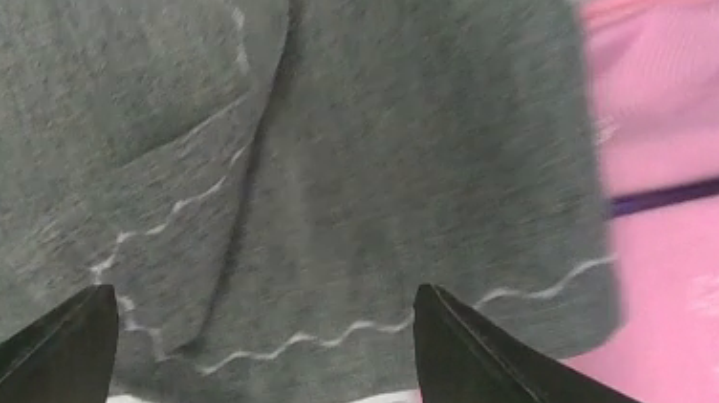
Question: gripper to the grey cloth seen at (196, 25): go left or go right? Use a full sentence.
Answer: Compared with the jaws, the grey cloth seen at (196, 25) is off to the left.

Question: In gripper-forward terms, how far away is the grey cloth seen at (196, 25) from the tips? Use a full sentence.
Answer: The remaining forward travel before the fingers are even with the grey cloth seen at (196, 25) is 115 millimeters.

